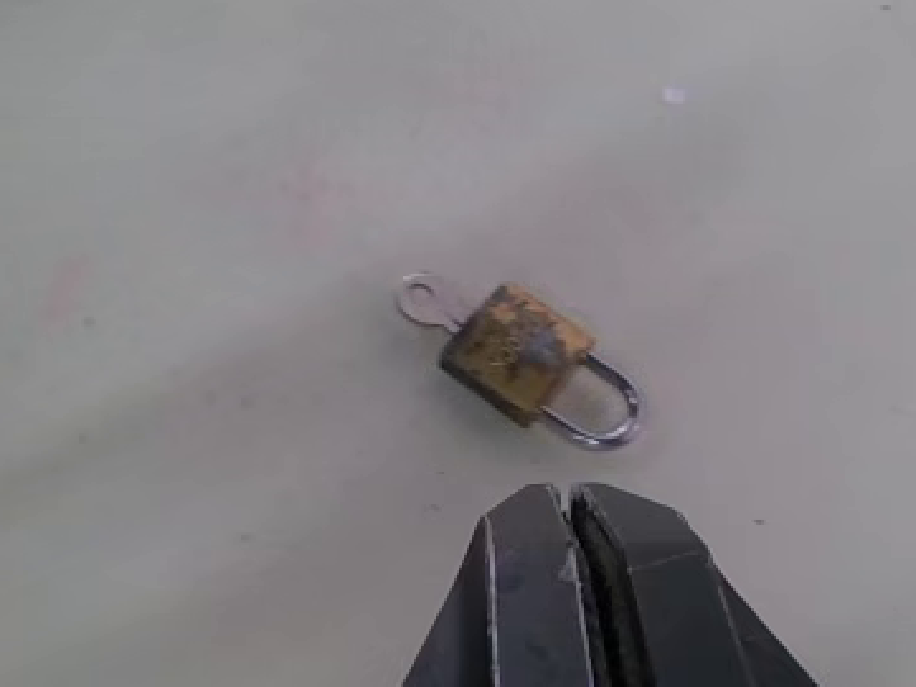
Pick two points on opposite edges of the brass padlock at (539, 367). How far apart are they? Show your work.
Real span ~ 5.7 cm
Opposite edges: (407, 280), (635, 431)
Span in pixels = sqrt((635 - 407)**2 + (431 - 280)**2) = 273 px
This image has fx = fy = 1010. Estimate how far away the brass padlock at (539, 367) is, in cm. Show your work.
Distance = focal length * real span / span in pixels = 1010 * 5.7 / 273 = 21.1 cm
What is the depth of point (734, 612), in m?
0.072
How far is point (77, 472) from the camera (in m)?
0.183
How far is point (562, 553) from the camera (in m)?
0.078
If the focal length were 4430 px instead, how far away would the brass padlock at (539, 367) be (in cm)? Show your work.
Distance = focal length * real span / span in pixels = 4430 * 5.7 / 273 = 92.5 cm
